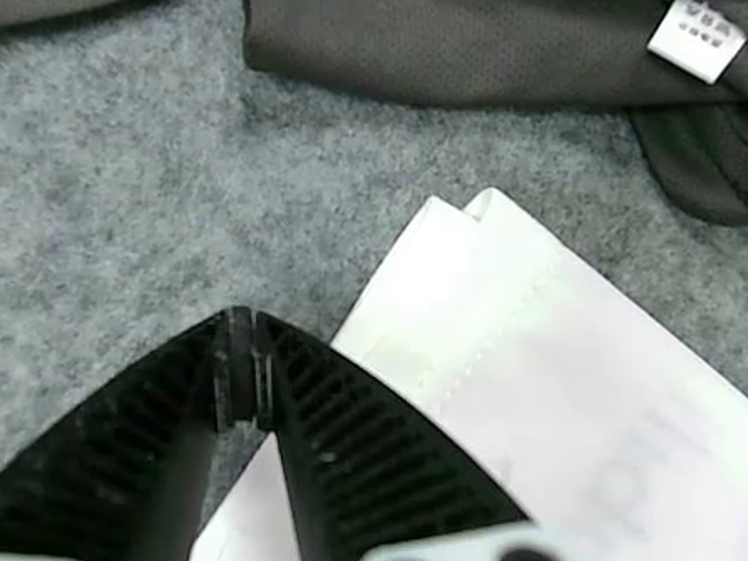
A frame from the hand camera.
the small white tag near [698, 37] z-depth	14 cm
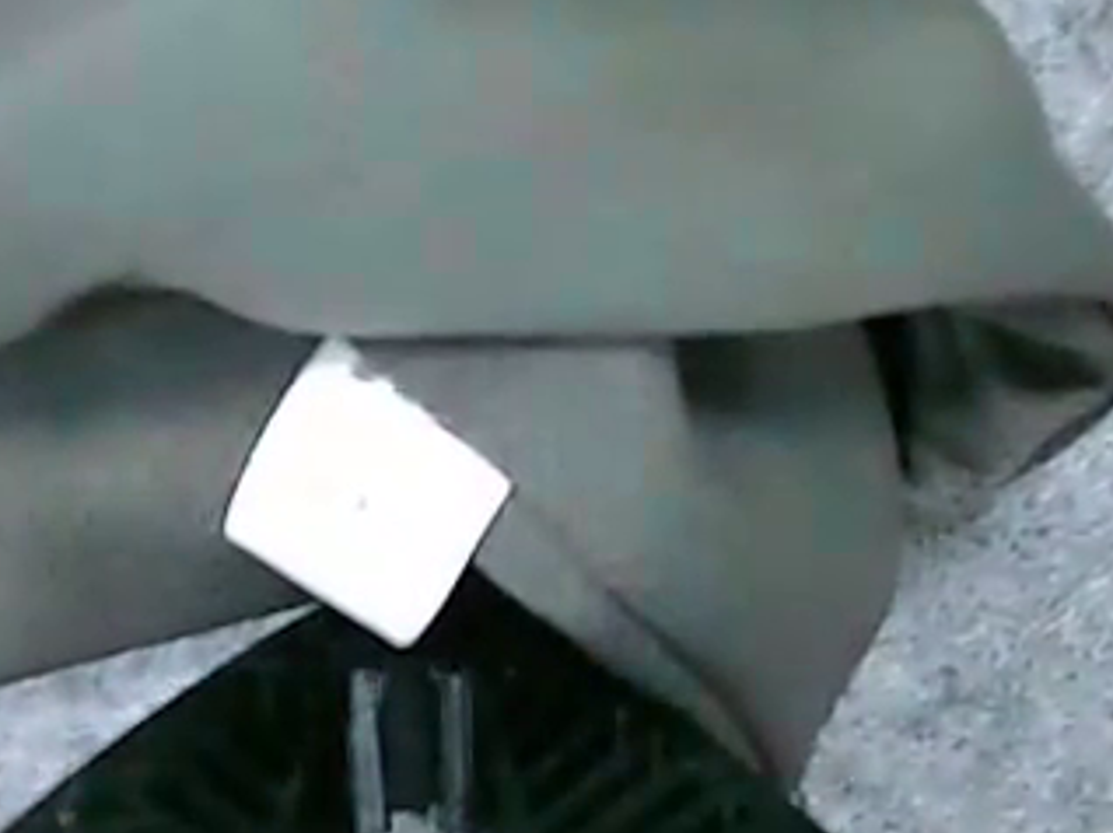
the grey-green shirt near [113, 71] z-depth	12 cm
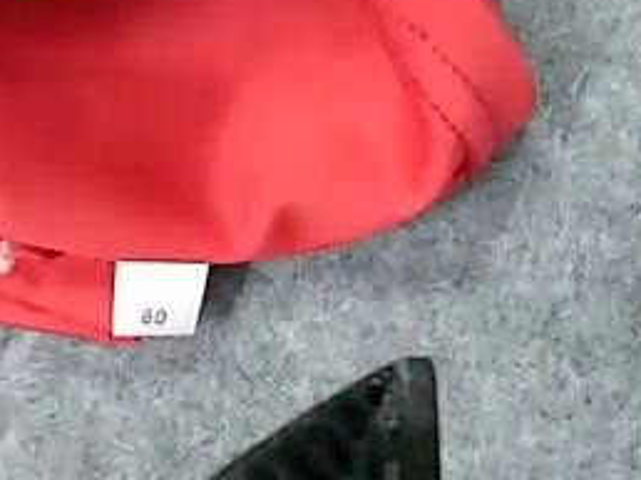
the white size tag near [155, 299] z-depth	20 cm
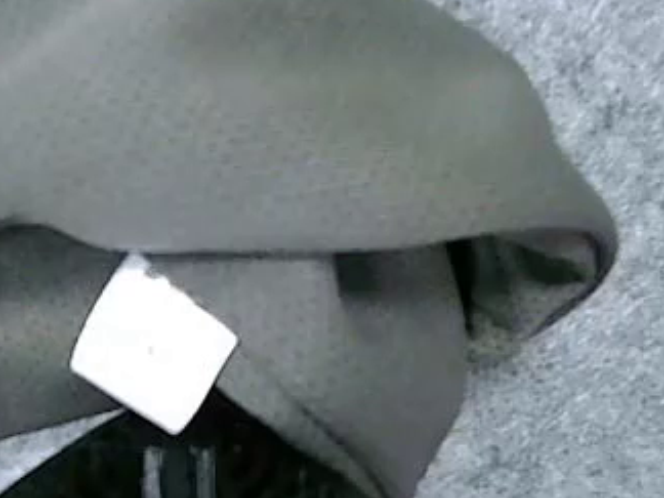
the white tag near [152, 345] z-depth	14 cm
